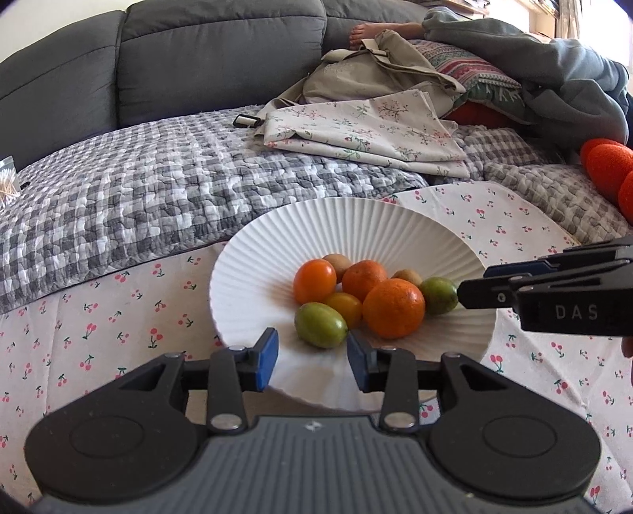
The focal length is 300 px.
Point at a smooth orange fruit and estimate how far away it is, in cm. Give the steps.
Location: (315, 281)
Endpoints: (292, 284), (336, 278)
Size in pixels = √((336 − 292)² + (284 − 278)²) = 44 px
Physical size ≈ 3.3 cm
Depth = focal length × physical size ÷ size in pixels = 300 × 3.3 ÷ 44 = 22.5 cm
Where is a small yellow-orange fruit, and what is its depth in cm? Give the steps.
Location: (346, 308)
Endpoints: (333, 293), (360, 321)
Size in pixels = √((360 − 333)² + (321 − 293)²) = 39 px
Physical size ≈ 2.7 cm
Depth = focal length × physical size ÷ size in pixels = 300 × 2.7 ÷ 39 = 20.8 cm
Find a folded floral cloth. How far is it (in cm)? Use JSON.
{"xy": [376, 131], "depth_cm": 44.4}
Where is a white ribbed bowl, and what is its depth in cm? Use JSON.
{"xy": [356, 222], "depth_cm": 28.1}
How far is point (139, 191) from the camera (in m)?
0.280
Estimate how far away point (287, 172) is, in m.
0.329
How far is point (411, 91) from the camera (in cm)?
45.6
